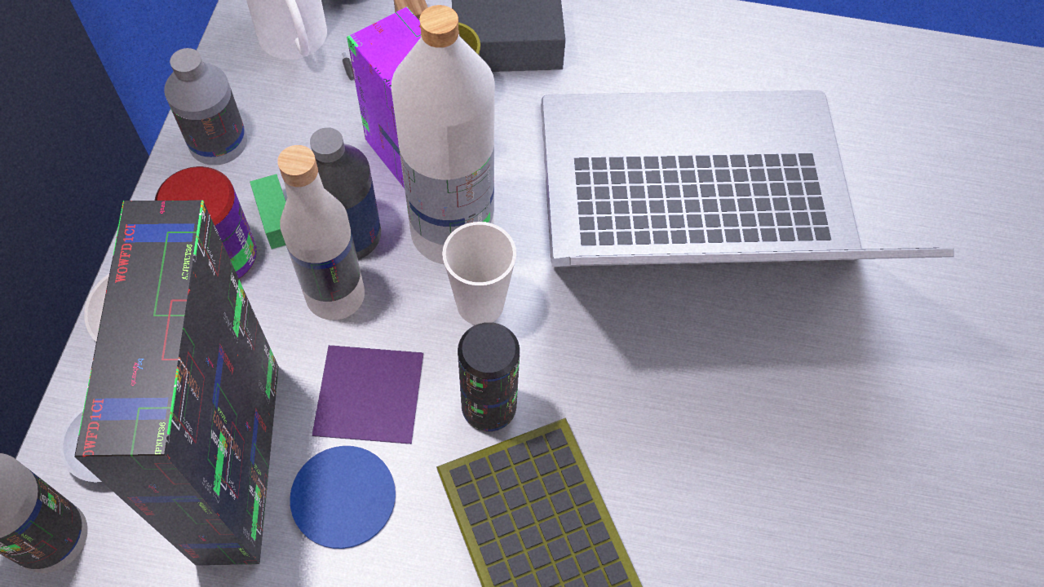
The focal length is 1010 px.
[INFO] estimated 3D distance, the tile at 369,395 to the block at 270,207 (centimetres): 22.5
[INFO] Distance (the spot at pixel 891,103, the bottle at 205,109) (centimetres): 75.8
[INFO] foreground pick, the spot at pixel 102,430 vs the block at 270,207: spot at pixel 102,430
